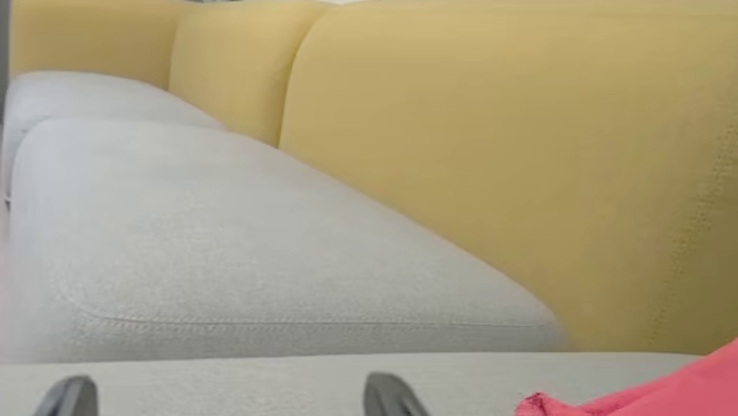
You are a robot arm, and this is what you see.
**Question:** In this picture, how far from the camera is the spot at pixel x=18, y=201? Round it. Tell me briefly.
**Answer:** Looks like 100 centimetres.

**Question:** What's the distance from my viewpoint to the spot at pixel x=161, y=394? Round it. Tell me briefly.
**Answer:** Roughly 33 centimetres from the viewpoint.

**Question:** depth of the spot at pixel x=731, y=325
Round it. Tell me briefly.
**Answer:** It's 77 centimetres away.

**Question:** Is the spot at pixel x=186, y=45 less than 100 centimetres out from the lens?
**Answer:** nope

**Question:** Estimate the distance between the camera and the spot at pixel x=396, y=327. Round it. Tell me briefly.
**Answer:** 63 centimetres.

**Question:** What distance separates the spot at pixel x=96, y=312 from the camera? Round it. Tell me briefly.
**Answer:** Close to 52 centimetres.

